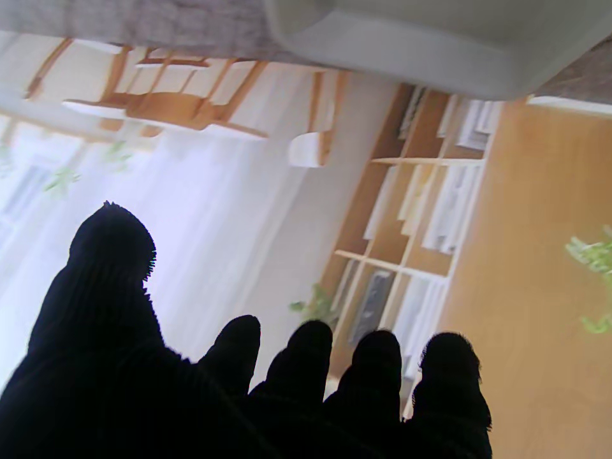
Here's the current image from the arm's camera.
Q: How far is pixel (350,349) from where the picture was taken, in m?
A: 0.328 m
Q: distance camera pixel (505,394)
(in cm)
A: 30.1 cm
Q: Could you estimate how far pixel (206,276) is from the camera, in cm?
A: 38.7 cm
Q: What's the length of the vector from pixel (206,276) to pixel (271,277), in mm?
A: 78 mm
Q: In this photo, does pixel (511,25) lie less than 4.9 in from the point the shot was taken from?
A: no
